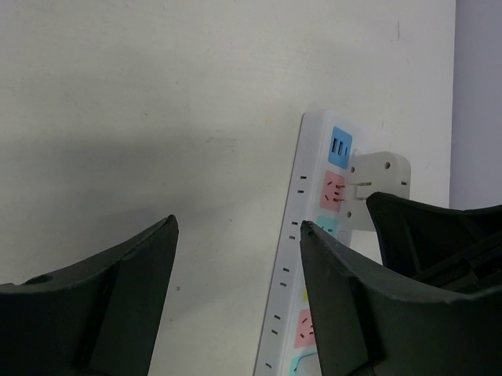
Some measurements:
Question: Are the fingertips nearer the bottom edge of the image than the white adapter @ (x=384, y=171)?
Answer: yes

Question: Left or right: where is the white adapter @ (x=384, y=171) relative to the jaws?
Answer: right

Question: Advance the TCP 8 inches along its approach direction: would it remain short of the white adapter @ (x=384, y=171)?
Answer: no

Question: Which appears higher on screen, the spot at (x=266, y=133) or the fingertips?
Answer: the spot at (x=266, y=133)

